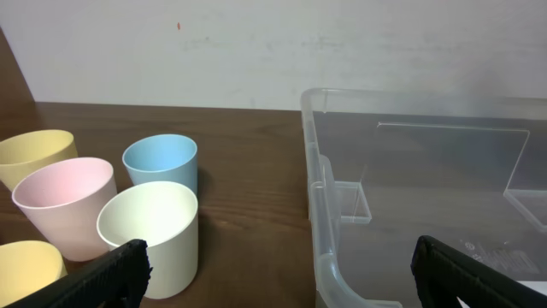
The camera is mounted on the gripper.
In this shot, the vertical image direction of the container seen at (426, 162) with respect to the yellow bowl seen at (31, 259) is up.
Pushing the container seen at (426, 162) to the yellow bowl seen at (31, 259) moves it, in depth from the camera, closer
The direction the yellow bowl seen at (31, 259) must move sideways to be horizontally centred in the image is right.
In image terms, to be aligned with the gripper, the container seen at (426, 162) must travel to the left.
